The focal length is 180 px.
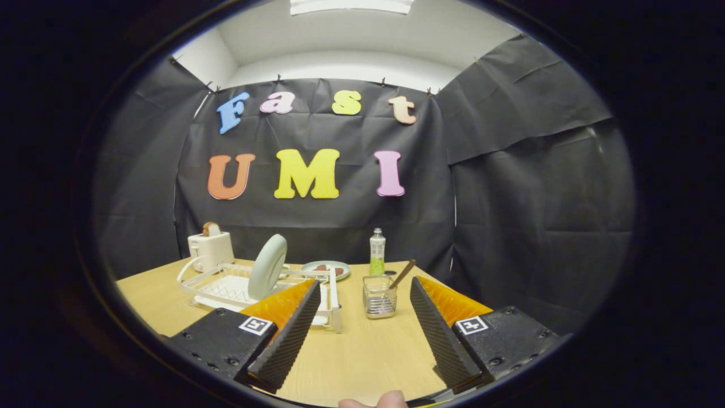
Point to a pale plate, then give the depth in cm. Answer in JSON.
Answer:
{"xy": [267, 266], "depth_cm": 32.7}

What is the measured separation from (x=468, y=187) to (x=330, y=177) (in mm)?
809

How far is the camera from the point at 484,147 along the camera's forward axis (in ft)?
2.638

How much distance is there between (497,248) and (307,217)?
100.4 centimetres

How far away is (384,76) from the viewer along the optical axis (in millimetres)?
1120

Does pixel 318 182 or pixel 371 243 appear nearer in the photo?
pixel 371 243

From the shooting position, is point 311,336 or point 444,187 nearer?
point 311,336

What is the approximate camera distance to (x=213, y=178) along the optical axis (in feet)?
2.503

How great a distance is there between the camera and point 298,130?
0.939 metres

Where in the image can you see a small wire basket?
(380, 297)

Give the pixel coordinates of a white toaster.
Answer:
(210, 249)

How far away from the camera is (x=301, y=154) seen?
0.939 meters

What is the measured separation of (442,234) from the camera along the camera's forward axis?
1067 millimetres

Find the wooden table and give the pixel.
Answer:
(362,352)

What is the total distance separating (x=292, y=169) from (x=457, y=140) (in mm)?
1038

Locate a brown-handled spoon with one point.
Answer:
(402, 273)

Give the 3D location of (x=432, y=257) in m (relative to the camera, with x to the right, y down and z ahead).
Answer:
(0.403, 0.355, 1.052)

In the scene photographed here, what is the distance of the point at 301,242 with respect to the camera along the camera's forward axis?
0.896 meters

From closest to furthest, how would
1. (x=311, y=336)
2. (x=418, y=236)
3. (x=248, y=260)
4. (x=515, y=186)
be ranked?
(x=311, y=336) → (x=515, y=186) → (x=248, y=260) → (x=418, y=236)

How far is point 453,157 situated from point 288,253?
119.8 centimetres

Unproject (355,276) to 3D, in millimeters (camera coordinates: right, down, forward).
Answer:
(-49, 310, 671)

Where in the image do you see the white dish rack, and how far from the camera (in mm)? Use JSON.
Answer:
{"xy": [226, 286], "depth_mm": 388}

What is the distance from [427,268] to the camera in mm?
1043
